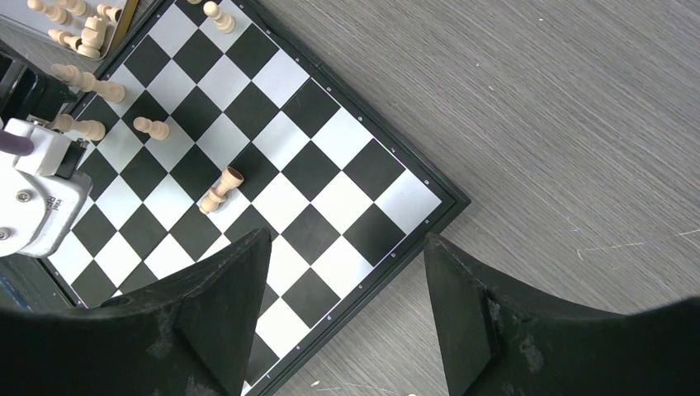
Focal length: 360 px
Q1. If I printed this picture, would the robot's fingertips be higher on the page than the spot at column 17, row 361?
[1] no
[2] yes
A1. 2

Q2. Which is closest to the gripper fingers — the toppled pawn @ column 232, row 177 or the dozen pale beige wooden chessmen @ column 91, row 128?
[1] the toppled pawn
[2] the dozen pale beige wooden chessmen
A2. 1

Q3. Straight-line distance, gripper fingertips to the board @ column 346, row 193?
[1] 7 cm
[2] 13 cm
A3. 2

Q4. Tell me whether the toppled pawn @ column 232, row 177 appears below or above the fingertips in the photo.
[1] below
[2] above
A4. 2

